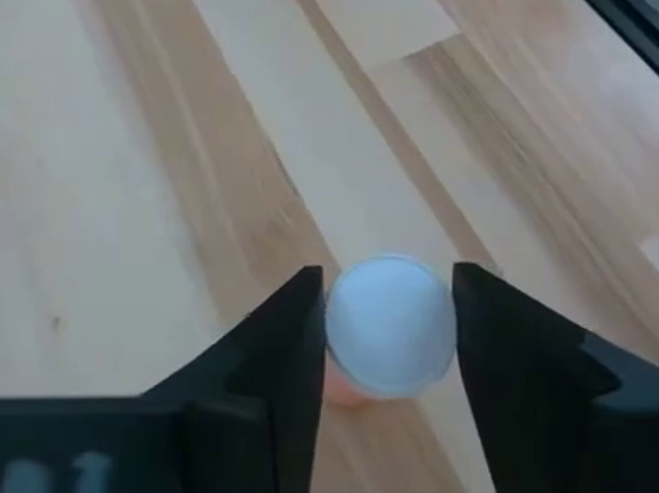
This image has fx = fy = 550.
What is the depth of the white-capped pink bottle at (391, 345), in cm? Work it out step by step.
Physical span ≈ 2.7 cm
Endpoints: (391, 255), (391, 397)
Apparent span = 397 - 255 = 142 px
Distance from the camera = focal length * physical span / apparent span = 550 * 2.7 / 142 = 10.5 cm
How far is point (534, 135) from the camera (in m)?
0.19
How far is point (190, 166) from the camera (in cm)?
18.9
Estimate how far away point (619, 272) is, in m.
0.17
